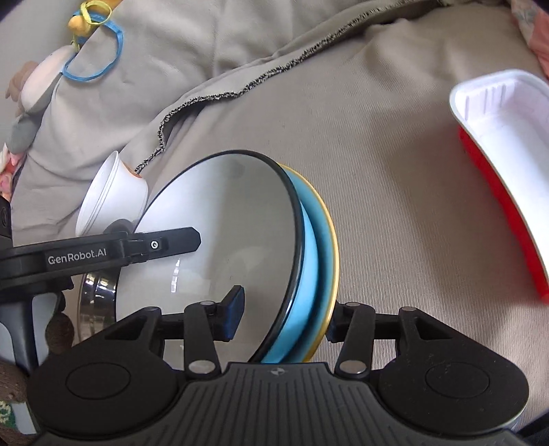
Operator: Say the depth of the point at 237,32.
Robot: 325 mm
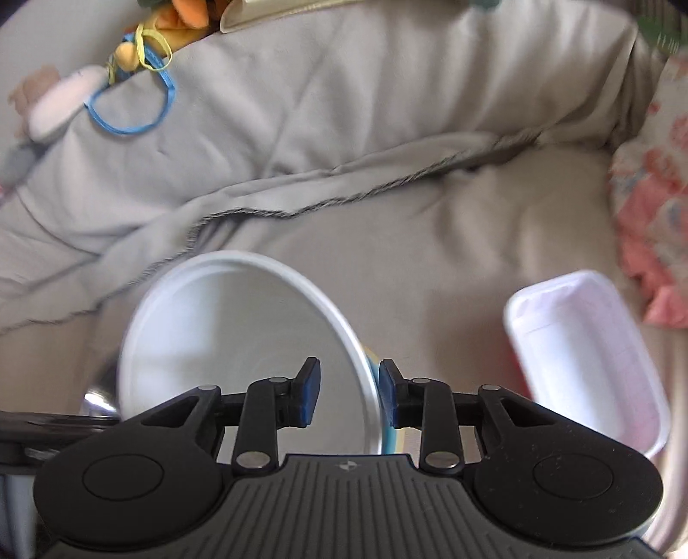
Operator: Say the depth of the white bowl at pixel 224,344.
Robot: 156 mm
